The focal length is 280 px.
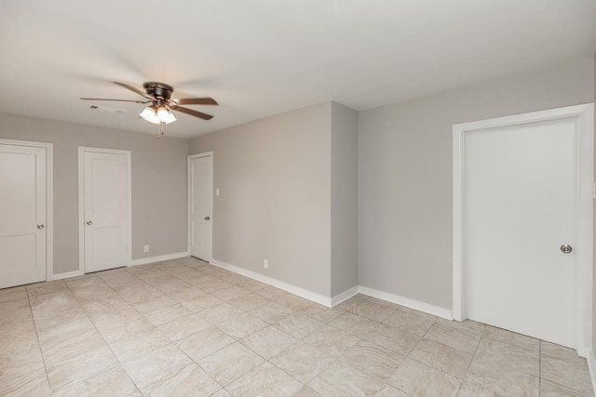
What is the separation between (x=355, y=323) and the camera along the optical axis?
115 inches

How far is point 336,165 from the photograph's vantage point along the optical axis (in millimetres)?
3389

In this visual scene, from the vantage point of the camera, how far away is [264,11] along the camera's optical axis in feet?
5.52

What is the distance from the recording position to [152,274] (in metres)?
4.58

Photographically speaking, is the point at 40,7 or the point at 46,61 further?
the point at 46,61

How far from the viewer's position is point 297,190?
369 cm

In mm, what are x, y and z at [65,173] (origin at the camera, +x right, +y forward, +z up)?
(-3620, 4395, 392)

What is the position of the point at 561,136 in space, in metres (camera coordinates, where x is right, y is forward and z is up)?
(2.29, 2.46, 0.54)

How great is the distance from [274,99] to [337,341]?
2658 mm

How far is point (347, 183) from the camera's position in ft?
11.7

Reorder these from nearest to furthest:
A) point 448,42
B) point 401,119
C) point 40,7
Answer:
point 40,7 → point 448,42 → point 401,119

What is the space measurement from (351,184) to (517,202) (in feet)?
5.58

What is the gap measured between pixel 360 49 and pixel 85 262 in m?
5.13

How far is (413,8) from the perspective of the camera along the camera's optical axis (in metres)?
1.66

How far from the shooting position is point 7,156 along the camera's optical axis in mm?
3943

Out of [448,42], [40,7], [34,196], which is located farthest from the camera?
[34,196]

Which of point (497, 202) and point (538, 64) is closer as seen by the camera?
point (538, 64)

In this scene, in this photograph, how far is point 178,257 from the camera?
18.6ft

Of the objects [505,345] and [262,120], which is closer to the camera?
[505,345]

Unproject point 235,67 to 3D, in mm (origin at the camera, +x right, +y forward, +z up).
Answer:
(-545, 2447, 1139)

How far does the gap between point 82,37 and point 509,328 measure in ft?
14.3

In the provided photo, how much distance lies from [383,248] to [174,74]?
2970 mm

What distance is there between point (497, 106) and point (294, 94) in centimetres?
201
